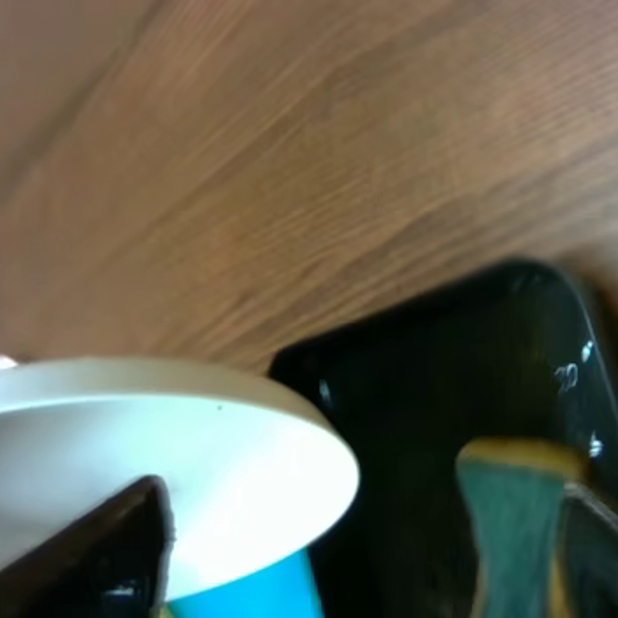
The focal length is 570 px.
The distance from the fingertips to the black tray at (x=481, y=362) is 7.2 inches.
